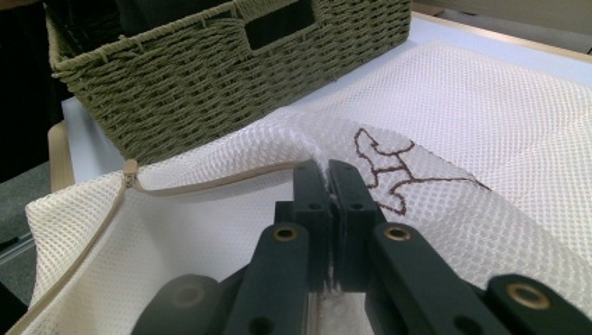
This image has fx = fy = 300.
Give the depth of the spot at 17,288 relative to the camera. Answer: 1045 millimeters.
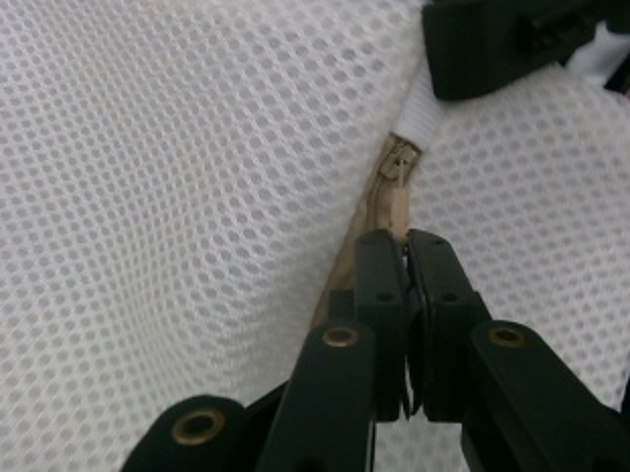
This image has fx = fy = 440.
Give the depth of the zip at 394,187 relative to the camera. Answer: 124 millimeters.
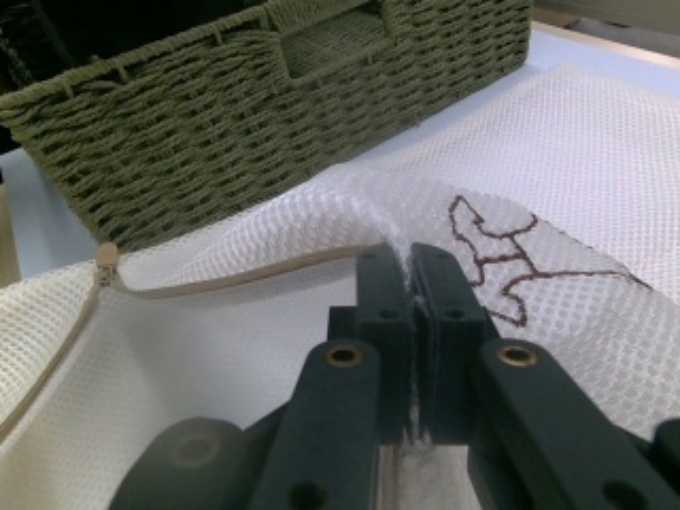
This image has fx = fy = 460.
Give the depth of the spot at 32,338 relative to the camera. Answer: 251 millimeters.
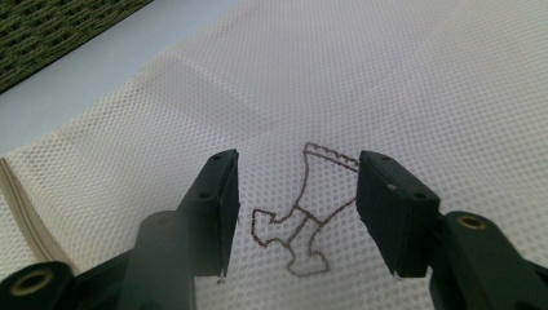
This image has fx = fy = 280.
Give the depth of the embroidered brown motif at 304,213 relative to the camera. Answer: 153 millimeters.
